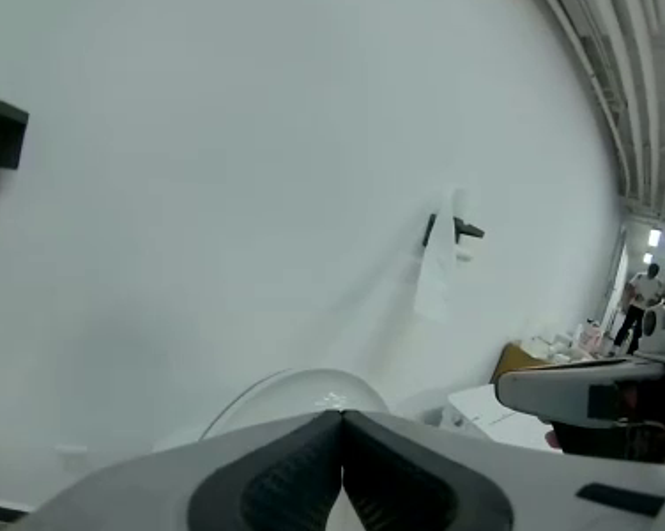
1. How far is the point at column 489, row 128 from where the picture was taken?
About 815 millimetres
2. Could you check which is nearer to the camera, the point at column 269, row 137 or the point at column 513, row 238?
The point at column 269, row 137
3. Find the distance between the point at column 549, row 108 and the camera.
About 1026 millimetres
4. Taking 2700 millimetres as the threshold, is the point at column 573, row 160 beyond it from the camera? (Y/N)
N
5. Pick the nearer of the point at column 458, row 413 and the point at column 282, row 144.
The point at column 282, row 144
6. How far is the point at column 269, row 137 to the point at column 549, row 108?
About 1429 millimetres
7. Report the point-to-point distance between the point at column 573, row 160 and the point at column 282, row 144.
About 1870 millimetres
